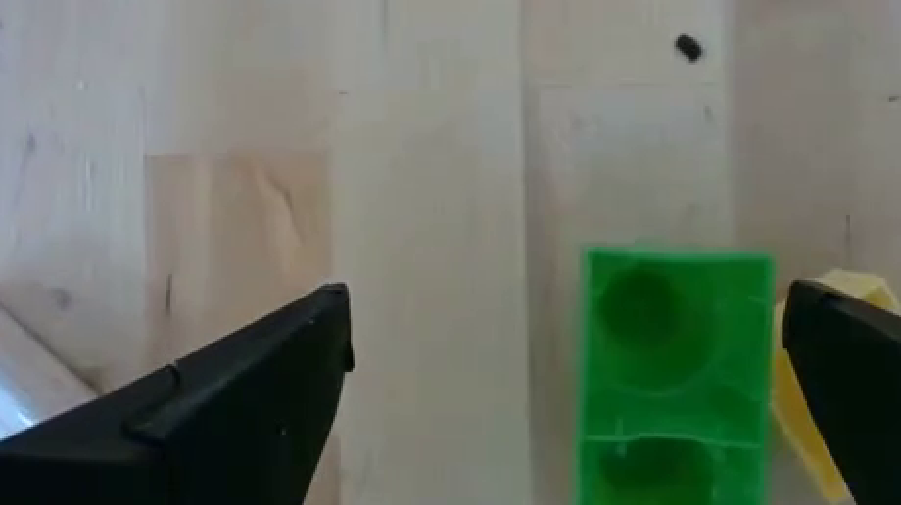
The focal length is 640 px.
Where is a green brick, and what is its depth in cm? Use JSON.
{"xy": [678, 388], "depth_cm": 10.6}
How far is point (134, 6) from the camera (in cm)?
14.5
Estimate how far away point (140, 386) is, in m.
0.070
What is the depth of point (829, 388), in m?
0.094
